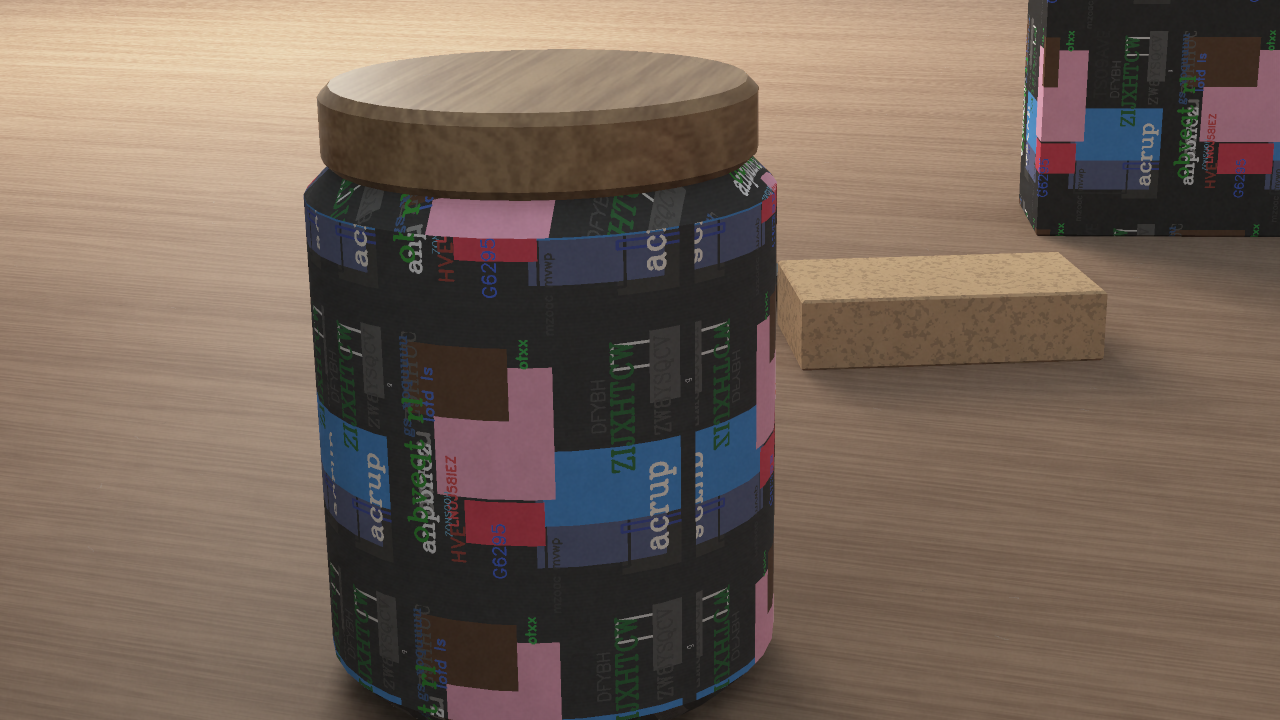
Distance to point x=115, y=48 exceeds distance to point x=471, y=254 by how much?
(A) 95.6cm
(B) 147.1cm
A

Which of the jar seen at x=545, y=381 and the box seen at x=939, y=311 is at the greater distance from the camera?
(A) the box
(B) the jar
A

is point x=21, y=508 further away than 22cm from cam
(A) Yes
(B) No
A

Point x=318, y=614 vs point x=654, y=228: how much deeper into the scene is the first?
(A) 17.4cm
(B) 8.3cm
B

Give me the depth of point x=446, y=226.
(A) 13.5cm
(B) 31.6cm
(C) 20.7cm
B

